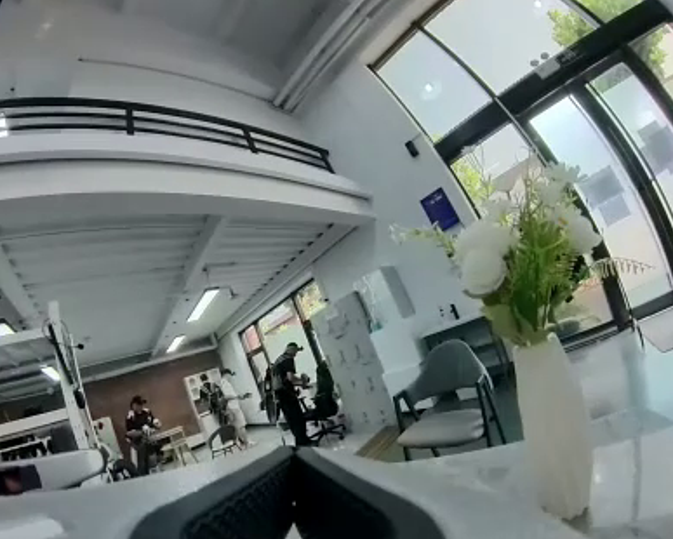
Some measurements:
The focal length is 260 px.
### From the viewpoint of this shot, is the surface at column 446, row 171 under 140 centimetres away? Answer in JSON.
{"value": false}

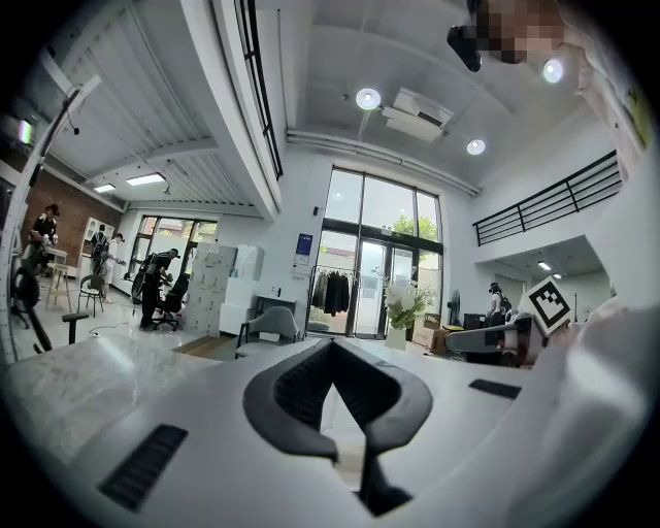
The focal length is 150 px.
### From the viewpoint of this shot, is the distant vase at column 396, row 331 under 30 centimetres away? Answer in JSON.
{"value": false}

